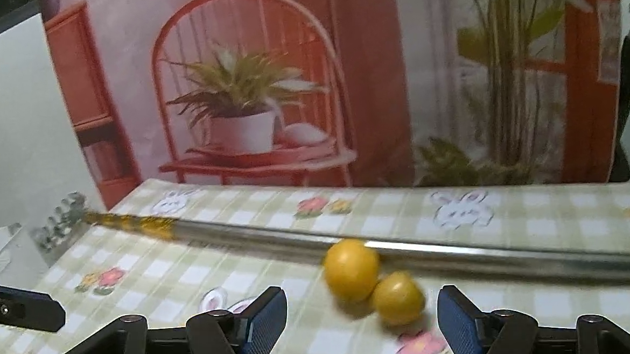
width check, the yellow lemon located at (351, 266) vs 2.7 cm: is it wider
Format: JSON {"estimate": true}
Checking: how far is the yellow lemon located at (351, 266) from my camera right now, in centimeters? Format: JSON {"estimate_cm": 37.0}
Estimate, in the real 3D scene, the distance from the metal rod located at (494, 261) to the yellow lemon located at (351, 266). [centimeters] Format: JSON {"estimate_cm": 13.8}
